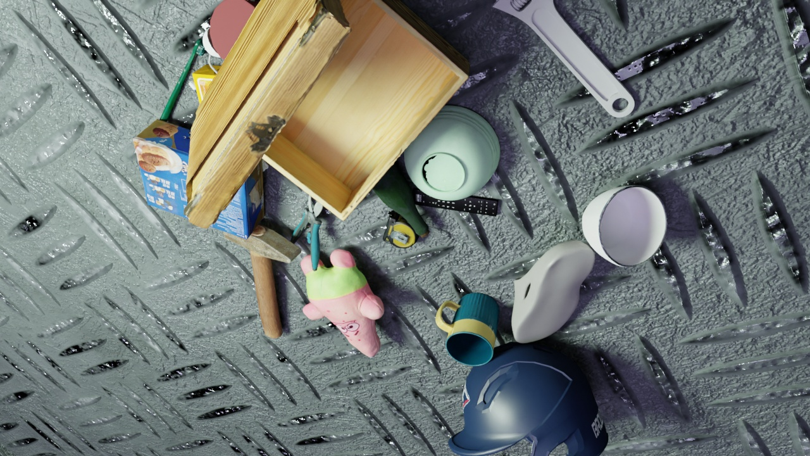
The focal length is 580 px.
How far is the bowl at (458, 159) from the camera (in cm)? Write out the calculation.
Edges: (485, 120), (421, 191)
Actual size ≈ 14.4 cm
Apparent size = √((485 - 421)² + (191 - 120)²) = 96 px
Depth = focal length · actual size / apparent size = 580 · 14.4 / 96 = 87.0 cm
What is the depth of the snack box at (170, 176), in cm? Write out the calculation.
Edges: (135, 153), (263, 199)
Actual size ≈ 23.9 cm
Apparent size = √((263 - 135)² + (199 - 153)²) = 136 px
Depth = focal length · actual size / apparent size = 580 · 23.9 / 136 = 101.9 cm
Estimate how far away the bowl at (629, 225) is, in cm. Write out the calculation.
Edges: (581, 225), (666, 225)
Actual size ≈ 12.3 cm
Apparent size = 666 - 581 = 85 px
Depth = focal length · actual size / apparent size = 580 · 12.3 / 85 = 83.9 cm
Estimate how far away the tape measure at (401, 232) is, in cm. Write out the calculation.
Edges: (386, 224), (417, 240)
Actual size ≈ 5.9 cm
Apparent size = √((417 - 386)² + (240 - 224)²) = 35 px
Depth = focal length · actual size / apparent size = 580 · 5.9 / 35 = 97.8 cm
